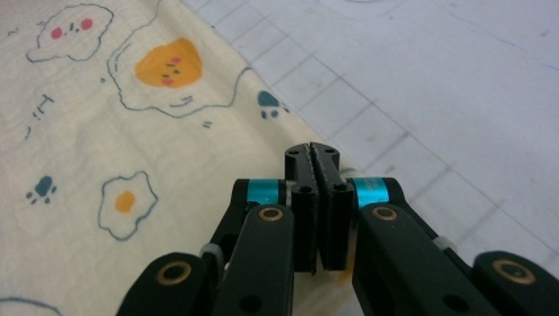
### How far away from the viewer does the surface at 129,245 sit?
about 11.4 centimeters

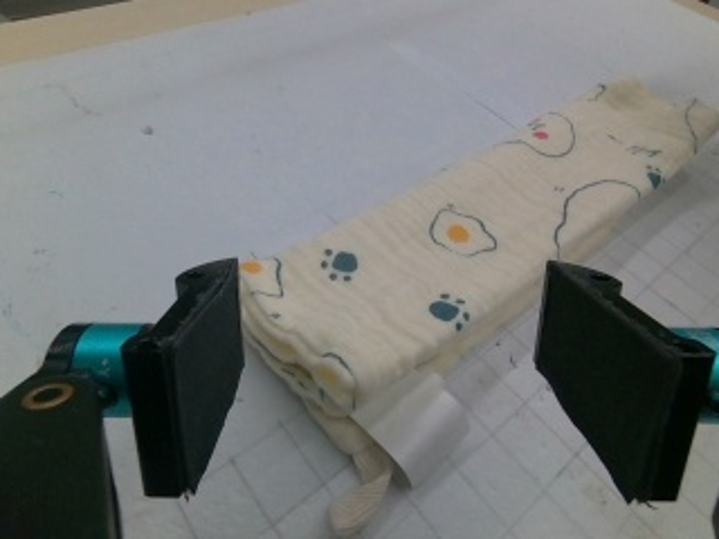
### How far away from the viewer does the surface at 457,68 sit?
about 34.3 centimeters

